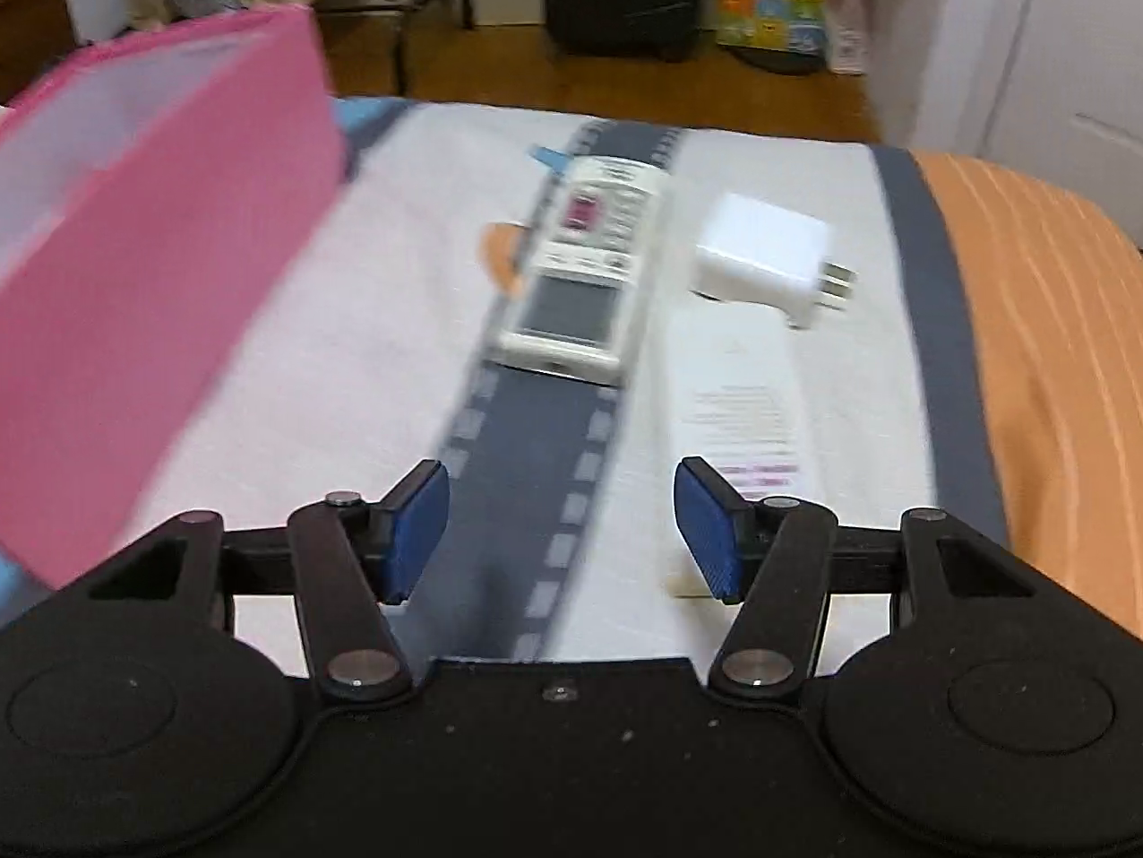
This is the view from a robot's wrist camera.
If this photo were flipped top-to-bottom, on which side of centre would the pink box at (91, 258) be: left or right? Left.
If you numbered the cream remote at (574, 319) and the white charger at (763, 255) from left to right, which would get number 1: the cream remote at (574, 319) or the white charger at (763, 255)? The cream remote.
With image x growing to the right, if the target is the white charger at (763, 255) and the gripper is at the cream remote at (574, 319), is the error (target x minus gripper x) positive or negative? Positive.
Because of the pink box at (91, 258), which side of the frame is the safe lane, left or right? Right.
